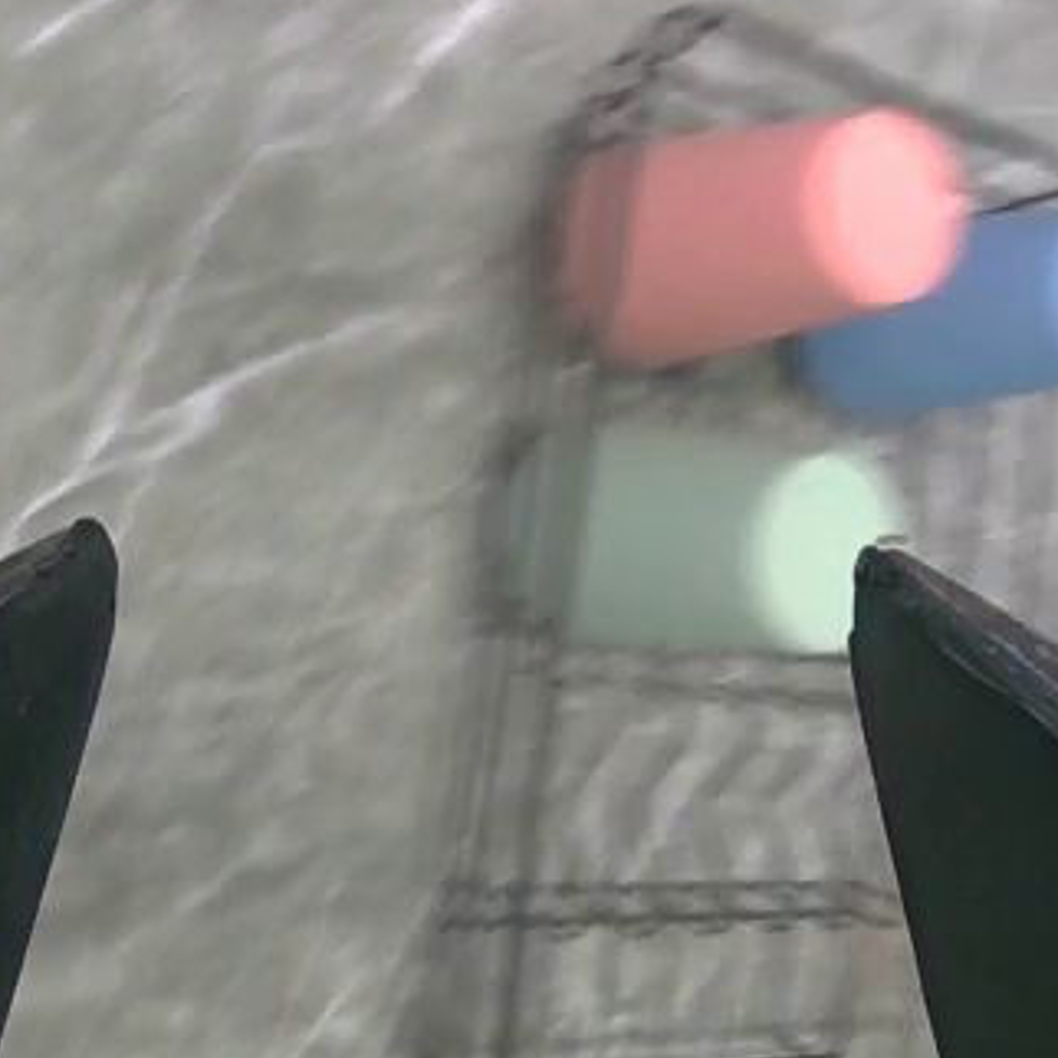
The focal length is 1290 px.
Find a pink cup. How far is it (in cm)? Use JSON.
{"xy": [750, 234], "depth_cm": 40.4}
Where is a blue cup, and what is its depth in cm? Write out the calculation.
Position in the image: (1056, 294)
Opposite edges: (973, 220), (1006, 394)
Size in the image = sqrt((1006 - 973)**2 + (394 - 220)**2) = 177 px
Real size ~ 6.6 cm
Distance = focal length * real size / size in the image = 1290 * 6.6 / 177 = 48.1 cm
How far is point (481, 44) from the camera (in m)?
0.502
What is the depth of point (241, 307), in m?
0.454
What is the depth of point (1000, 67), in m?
0.647
